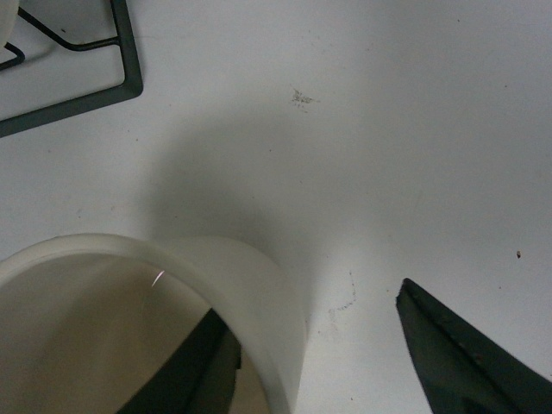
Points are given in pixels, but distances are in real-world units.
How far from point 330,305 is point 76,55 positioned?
180 mm

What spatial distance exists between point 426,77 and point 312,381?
14.8 centimetres

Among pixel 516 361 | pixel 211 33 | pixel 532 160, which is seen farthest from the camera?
pixel 211 33

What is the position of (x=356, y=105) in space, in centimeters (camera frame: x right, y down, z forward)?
(3.7, -4.9, 15.8)

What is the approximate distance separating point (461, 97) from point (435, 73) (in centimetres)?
1.6

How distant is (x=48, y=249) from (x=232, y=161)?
95 millimetres

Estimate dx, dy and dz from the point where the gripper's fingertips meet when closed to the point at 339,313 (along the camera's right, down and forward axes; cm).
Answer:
(2.1, 2.4, 5.5)

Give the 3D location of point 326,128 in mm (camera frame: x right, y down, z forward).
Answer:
(23, -38, 160)

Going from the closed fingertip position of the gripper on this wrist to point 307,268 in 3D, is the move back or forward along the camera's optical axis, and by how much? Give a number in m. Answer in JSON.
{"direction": "forward", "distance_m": 0.059}

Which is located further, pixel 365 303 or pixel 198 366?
pixel 365 303

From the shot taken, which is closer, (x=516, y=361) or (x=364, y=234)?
(x=516, y=361)

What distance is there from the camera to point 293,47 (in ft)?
0.539

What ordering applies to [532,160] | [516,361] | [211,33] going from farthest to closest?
[211,33] → [532,160] → [516,361]

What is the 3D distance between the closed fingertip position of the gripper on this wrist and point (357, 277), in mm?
62

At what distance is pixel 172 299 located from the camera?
16.4cm

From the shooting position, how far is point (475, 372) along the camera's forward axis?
72 mm

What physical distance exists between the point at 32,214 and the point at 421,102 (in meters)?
0.206

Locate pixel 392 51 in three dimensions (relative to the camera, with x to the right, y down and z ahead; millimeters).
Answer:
(54, -73, 157)

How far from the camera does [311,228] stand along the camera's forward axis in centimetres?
15.9

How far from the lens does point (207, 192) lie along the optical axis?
0.553ft

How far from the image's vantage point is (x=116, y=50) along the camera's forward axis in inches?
6.85

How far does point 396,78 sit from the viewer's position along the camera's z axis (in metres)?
0.156

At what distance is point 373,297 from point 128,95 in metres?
0.156

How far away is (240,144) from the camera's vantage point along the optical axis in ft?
0.547

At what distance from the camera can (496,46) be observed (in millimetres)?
150

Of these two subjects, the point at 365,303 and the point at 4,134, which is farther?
the point at 4,134

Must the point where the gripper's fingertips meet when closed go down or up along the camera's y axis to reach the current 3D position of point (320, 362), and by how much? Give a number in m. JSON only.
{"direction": "down", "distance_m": 0.047}
